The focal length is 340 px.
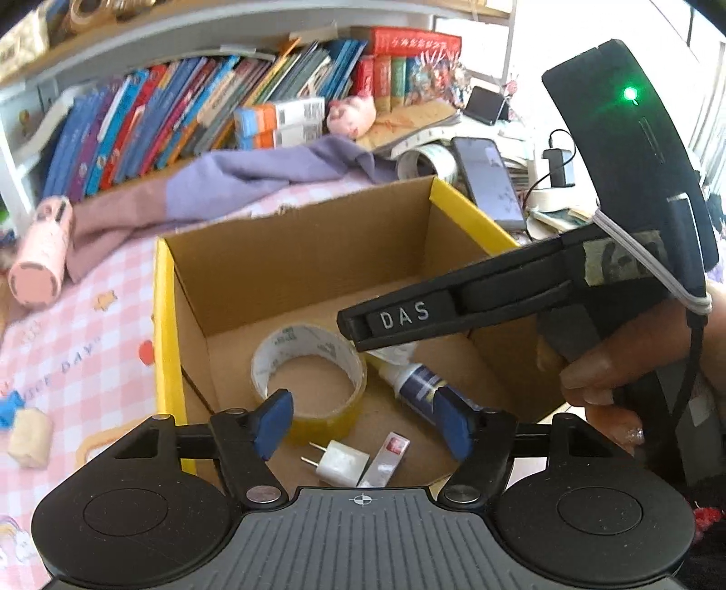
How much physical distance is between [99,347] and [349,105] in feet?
1.714

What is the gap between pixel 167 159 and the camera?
484mm

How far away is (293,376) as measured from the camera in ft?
0.917

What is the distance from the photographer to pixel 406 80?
1.835ft

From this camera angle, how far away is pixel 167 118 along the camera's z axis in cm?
43.1

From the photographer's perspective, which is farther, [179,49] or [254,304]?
[179,49]

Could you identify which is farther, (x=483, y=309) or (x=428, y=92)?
(x=428, y=92)

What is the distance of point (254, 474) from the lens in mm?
66

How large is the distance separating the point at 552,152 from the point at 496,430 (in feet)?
1.792

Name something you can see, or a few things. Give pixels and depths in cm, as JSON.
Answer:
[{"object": "dark blue label", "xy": [420, 381], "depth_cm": 24.5}, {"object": "tape roll", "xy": [309, 359], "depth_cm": 29.1}, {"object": "white plug charger", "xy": [338, 461], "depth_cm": 21.0}]

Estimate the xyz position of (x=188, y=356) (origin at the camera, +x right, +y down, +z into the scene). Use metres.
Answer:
(-0.118, 0.029, 0.204)

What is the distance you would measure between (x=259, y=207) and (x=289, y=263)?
22.8cm

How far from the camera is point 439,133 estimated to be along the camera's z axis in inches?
18.48

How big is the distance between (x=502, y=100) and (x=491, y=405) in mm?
566

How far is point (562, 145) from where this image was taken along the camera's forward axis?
44.5 cm

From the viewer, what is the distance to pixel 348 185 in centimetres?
51.3

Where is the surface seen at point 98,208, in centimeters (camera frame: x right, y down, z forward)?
(-39.9, -15.6, 37.3)

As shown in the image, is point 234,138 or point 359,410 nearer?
point 359,410
